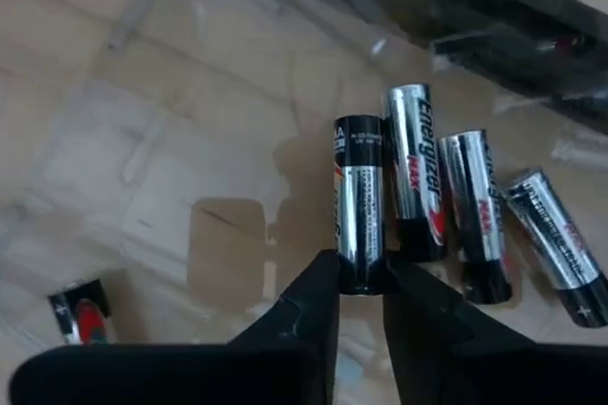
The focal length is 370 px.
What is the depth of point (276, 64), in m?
0.12
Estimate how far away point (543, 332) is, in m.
0.12
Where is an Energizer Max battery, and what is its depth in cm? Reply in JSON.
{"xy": [589, 297], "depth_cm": 10.3}
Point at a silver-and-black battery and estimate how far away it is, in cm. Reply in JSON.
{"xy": [357, 127], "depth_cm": 9.8}
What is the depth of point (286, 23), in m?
0.12
